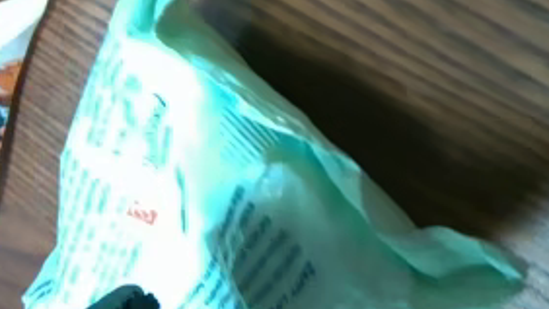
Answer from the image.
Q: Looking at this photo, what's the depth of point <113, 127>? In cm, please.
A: 11.1 centimeters.
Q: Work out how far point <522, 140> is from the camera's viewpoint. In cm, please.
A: 9.3 centimeters.
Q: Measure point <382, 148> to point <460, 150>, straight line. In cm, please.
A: 1.5 centimeters.
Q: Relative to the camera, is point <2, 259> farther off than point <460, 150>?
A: Yes.
